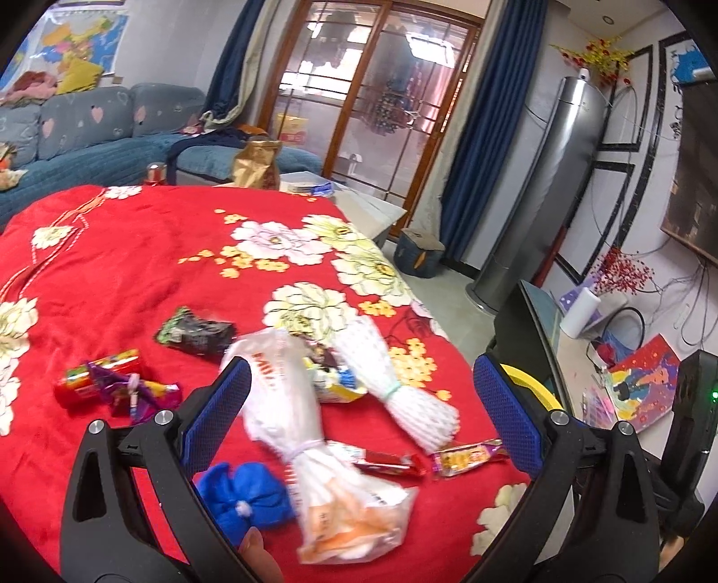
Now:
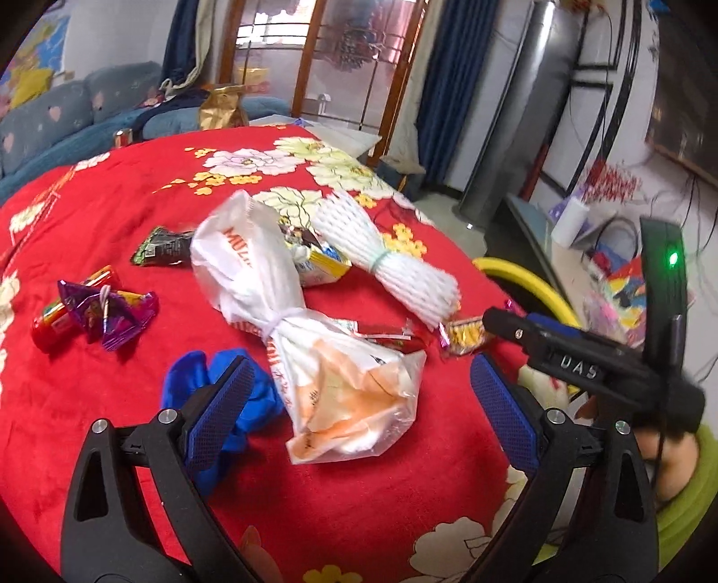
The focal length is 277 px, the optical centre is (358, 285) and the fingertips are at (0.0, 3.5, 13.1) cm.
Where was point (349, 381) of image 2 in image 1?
[352, 512]
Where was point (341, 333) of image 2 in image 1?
[350, 470]
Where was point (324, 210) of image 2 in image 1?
[348, 335]
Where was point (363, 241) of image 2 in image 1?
[379, 374]
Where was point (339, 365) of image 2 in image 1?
[347, 501]
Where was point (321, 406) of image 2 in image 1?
[329, 526]
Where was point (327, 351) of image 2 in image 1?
[338, 488]
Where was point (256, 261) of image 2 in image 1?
[283, 396]
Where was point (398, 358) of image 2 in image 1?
[394, 503]
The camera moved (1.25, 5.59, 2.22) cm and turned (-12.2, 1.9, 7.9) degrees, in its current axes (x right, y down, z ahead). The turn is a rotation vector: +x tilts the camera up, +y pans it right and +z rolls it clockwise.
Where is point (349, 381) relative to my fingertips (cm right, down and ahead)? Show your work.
In image 1: (352, 512)
Lens distortion: too large to triangulate
Depth ≈ 11.4 cm
Right of the camera ≈ -0.4 cm
Down from the camera ≈ 4.1 cm
Offset = (right, down, depth) − fingertips = (-0.4, 4.1, 11.4) − (0.0, 3.5, 13.1) = (-0.4, 0.6, -1.7) cm
Would closing now pinch that exact spot? yes
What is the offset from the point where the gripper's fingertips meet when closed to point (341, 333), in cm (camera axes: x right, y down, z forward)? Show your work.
In image 1: (350, 470)
Lens distortion: too large to triangulate
Depth ≈ 13.8 cm
Right of the camera = (x − centre x) × depth / focal length = (341 − 358) × 13.8 / 277 = -0.8 cm
Down from the camera = (y − centre y) × depth / focal length = (333 − 285) × 13.8 / 277 = 2.4 cm
Offset = (right, down, depth) − fingertips = (-0.8, 2.4, 13.8) − (0.0, 3.5, 13.1) = (-0.8, -1.1, 0.7) cm
Would closing now pinch that exact spot? maybe
